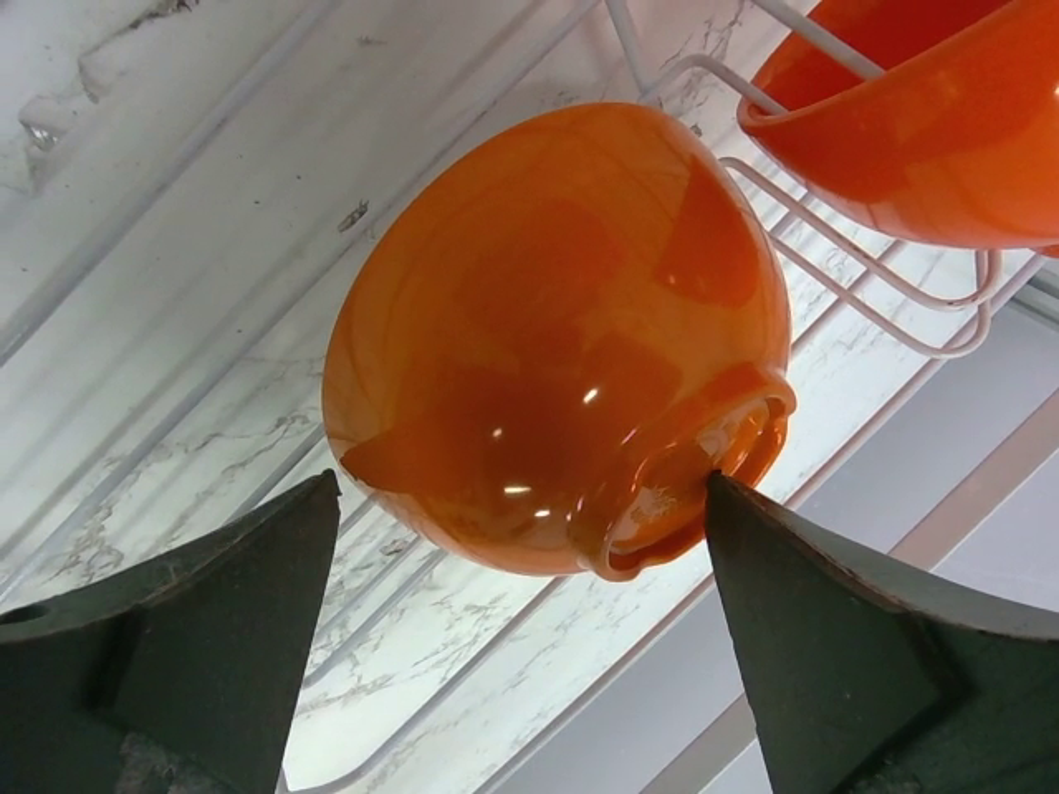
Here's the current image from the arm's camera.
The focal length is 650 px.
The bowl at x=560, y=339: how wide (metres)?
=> Looks like 0.091 metres.
